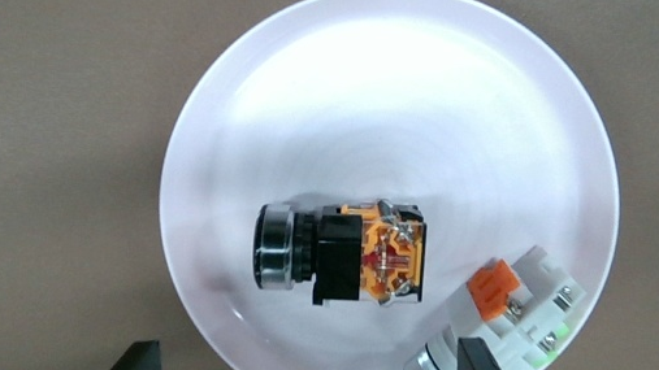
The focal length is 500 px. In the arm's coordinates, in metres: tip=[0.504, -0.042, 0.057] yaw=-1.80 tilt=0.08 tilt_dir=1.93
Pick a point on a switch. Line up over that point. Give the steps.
Switch: at (339, 256)
Going straight down, the gripper lands at: (319, 302)
Error right in the image ~ 0.008 m
Error up in the image ~ 0.019 m
Image right, in the arm's axes = (cos(yaw), sin(yaw)) = (cos(-1.80), sin(-1.80)) = (-0.227, -0.974)
Image up, in the arm's axes = (-sin(yaw), cos(yaw)) = (0.974, -0.227)
Move = error right * image right + error up * image up = 0.008 * (-0.227, -0.974) + 0.019 * (0.974, -0.227) = (0.017, -0.012) m
Target = tip + move = (0.504, -0.042) + (0.017, -0.012) = (0.521, -0.054) m
Distance to move = sqrt(0.017**2 + (-0.012)**2) = 0.021 m
Lined up before the move (within 0.02 m)? 0.021 >= 0.02, so no
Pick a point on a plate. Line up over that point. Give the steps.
Plate: at (391, 100)
Going straight down, the gripper lands at: (319, 302)
Error right in the image ~ 0.029 m
Error up in the image ~ 0.078 m
Image right, in the arm's axes = (cos(yaw), sin(yaw)) = (cos(-1.80), sin(-1.80)) = (-0.227, -0.974)
Image up, in the arm's axes = (-sin(yaw), cos(yaw)) = (0.974, -0.227)
Move = error right * image right + error up * image up = 0.029 * (-0.227, -0.974) + 0.078 * (0.974, -0.227) = (0.069, -0.046) m
Target = tip + move = (0.504, -0.042) + (0.069, -0.046) = (0.573, -0.088) m
Distance to move = sqrt(0.069**2 + (-0.046)**2) = 0.083 m
Lined up before the move (within 0.02 m)? 0.083 >= 0.02, so no
